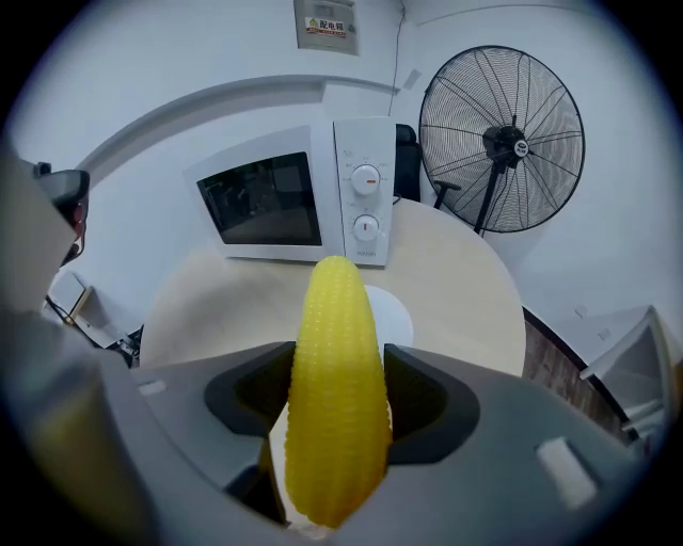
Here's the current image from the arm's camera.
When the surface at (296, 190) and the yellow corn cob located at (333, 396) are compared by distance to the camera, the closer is the yellow corn cob located at (333, 396).
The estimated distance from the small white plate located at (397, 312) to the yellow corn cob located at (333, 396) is 194 mm.
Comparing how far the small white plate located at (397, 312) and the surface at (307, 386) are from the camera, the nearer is the surface at (307, 386).
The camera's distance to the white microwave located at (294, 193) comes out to 250 mm.
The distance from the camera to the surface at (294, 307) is 265 mm.
